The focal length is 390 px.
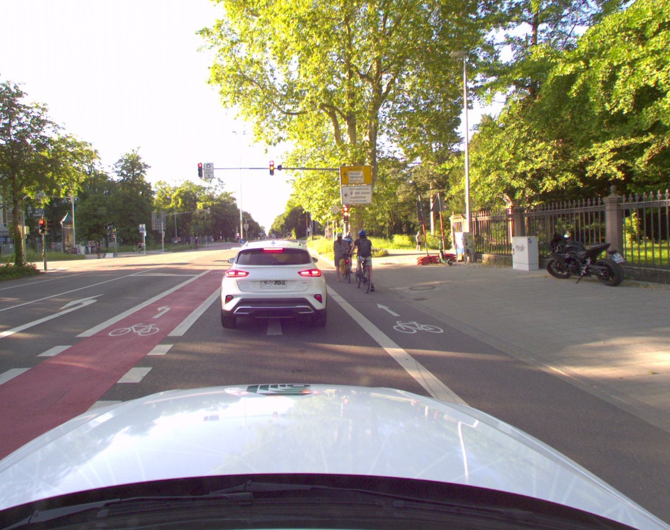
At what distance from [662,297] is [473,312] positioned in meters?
3.34

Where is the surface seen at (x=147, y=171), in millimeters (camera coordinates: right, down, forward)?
(-32237, -15809, 61960)

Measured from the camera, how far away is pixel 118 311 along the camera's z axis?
7890mm

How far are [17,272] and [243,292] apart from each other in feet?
60.6

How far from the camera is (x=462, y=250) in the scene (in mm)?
17040

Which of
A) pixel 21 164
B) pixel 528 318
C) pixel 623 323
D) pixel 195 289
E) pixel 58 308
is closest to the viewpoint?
pixel 623 323

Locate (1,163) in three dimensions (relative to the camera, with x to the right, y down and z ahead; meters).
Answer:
(-15.55, -4.63, 15.72)

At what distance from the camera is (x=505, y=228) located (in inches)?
604

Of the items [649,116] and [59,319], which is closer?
[59,319]

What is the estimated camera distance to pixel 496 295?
957cm

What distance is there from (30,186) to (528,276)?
2134 cm

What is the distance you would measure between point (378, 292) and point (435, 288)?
1544 mm

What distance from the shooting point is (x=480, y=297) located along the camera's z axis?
9.50 m

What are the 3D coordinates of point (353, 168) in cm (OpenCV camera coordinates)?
(94, -544, 2243)

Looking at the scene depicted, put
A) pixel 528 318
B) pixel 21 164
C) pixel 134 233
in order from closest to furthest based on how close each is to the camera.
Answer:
1. pixel 528 318
2. pixel 21 164
3. pixel 134 233

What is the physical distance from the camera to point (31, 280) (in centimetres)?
1590

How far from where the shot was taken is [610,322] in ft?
22.4

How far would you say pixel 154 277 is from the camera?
1476 cm

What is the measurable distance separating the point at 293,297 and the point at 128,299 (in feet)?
18.5

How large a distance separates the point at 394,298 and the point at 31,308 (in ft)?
28.3

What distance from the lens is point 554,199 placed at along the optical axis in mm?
39864

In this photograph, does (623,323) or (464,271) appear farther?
(464,271)

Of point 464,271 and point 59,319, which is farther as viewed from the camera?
point 464,271
